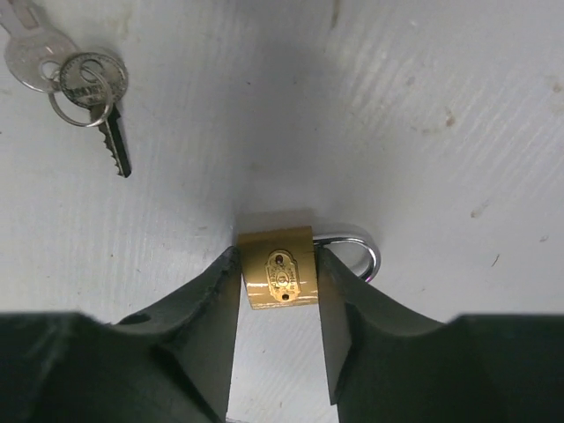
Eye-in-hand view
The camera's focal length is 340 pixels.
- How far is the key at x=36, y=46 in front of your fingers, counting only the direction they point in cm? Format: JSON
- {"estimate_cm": 2.9}
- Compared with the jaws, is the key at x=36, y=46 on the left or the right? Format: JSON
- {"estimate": "left"}
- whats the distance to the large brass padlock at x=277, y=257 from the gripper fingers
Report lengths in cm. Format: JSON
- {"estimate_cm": 1.1}
